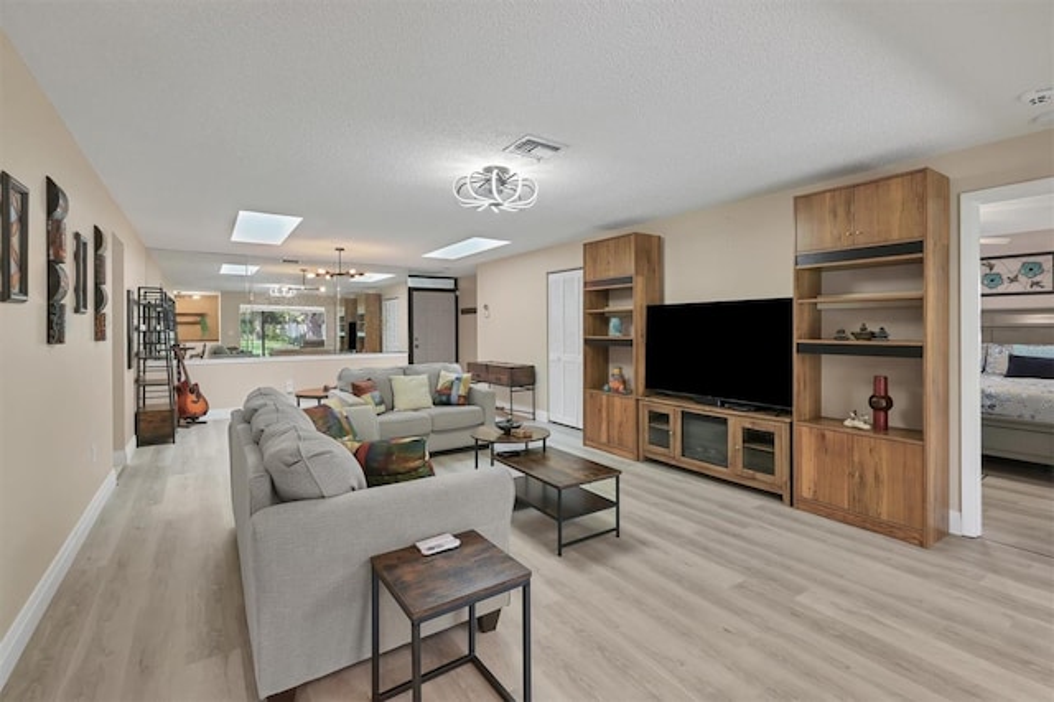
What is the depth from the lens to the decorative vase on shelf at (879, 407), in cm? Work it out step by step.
Edges: (876, 374), (886, 432)
True size across the view ≈ 40.0 cm
Apparent size = √((886 - 876)² + (432 - 374)²) = 59 px
Focal length ≈ 500 px
Depth = focal length · true size / apparent size = 500 · 40.0 / 59 = 339.0 cm
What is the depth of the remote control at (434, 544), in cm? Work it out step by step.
Edges: (417, 550), (458, 538)
True size across the view ≈ 16.0 cm
Apparent size = √((458 - 417)² + (550 - 538)²) = 43 px
Depth = focal length · true size / apparent size = 500 · 16.0 / 43 = 186.0 cm
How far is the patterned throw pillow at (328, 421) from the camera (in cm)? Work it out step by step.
Edges: (307, 407), (352, 437)
True size across the view ≈ 34.9 cm
Apparent size = √((352 - 307)² + (437 - 407)²) = 54 px
Depth = focal length · true size / apparent size = 500 · 34.9 / 54 = 323.1 cm
